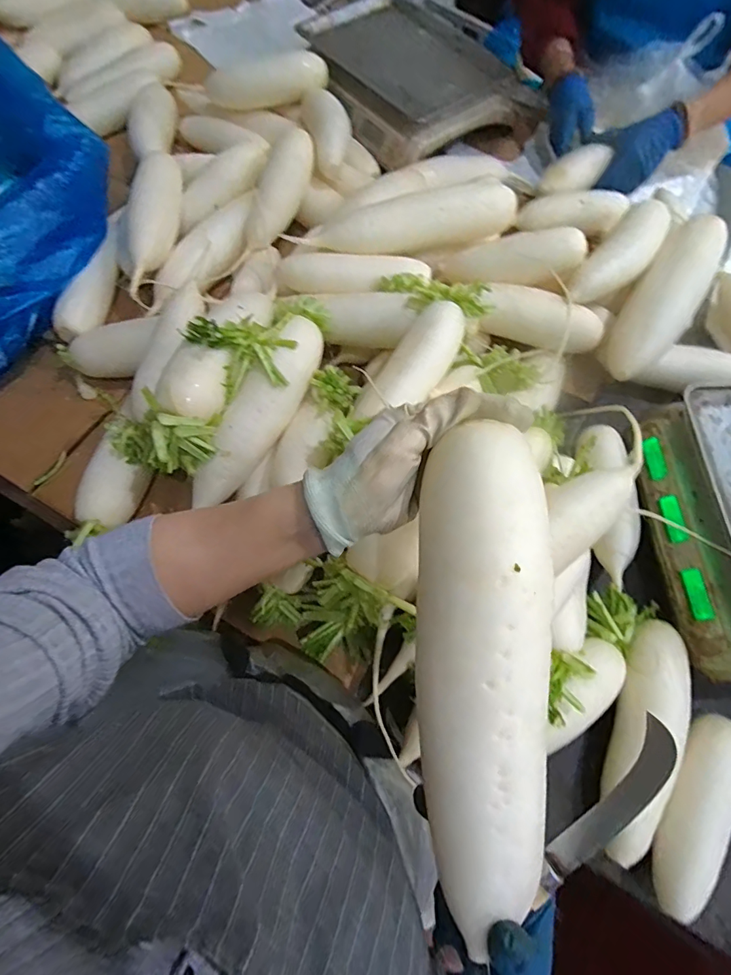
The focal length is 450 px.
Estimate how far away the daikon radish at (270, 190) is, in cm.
69.2
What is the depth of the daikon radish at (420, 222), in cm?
62.1
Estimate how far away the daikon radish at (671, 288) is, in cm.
65.0
